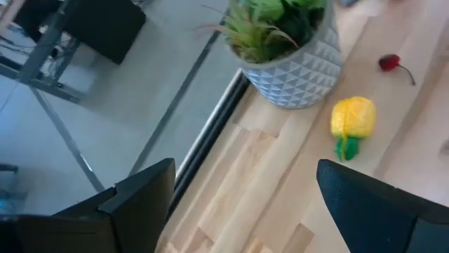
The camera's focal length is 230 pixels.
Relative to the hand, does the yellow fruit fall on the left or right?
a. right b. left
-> a
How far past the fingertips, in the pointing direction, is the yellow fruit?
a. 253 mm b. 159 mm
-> b
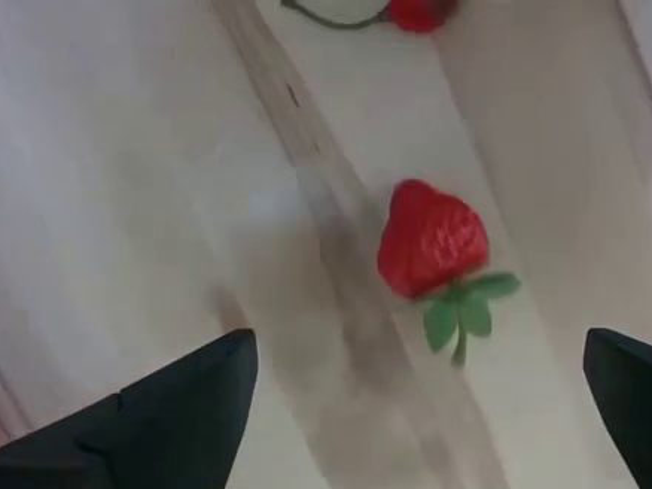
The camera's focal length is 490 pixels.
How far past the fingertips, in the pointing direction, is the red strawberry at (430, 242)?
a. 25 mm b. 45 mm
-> a
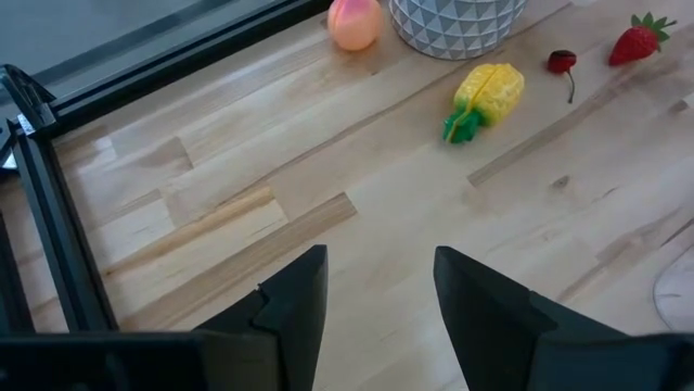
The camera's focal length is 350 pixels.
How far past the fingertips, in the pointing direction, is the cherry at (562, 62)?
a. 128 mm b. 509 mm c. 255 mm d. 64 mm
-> c
